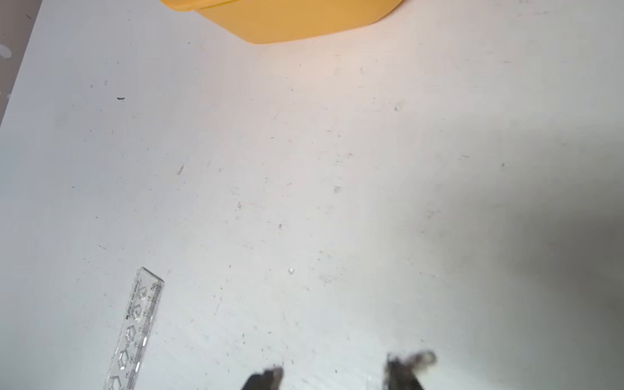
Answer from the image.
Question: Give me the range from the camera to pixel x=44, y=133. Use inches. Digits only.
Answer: 16.7

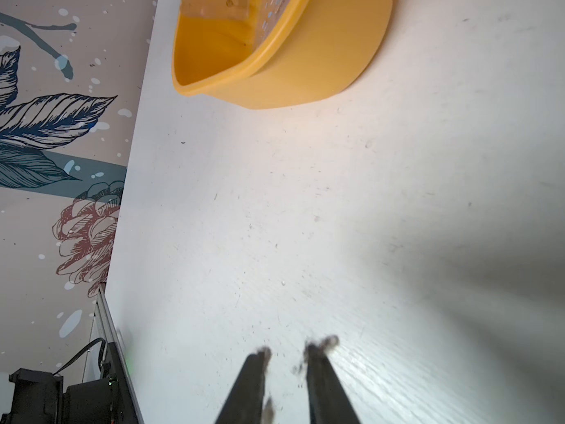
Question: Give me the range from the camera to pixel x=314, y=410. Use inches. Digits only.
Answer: 2.9

